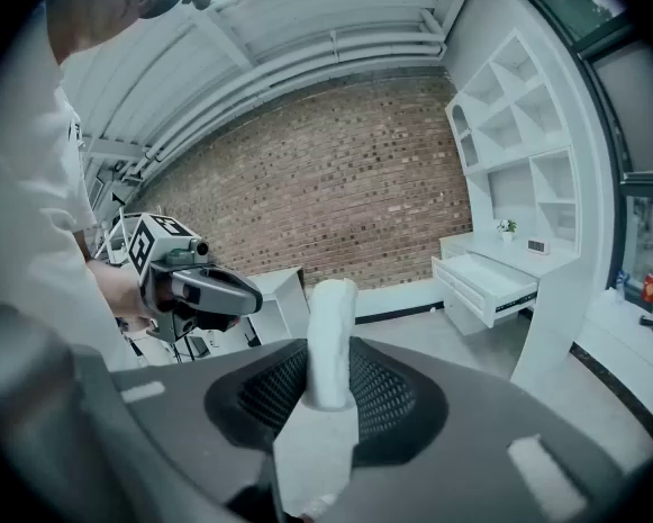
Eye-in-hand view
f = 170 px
(1) How much further away from here is the spot at (x=398, y=296) than the small white roll @ (x=333, y=336)? No need to be exact.
Solution: 5 feet
(2) Find how much deeper the spot at (x=288, y=288) is than the spot at (x=182, y=290) in this image. No need to be exact.
Solution: 4 feet
(3) What's the distance to the spot at (x=352, y=257) from the camera position? No need to be exact.
Solution: 5 feet
(4) Estimate depth: the spot at (x=289, y=158). No need to be exact.
Solution: 5 feet
(5) Depth of the spot at (x=251, y=258) from the viewer? No need to be exact.
Solution: 6 feet
(6) How far from the camera would you say the spot at (x=465, y=219) is? No need to be exact.
Solution: 4 feet
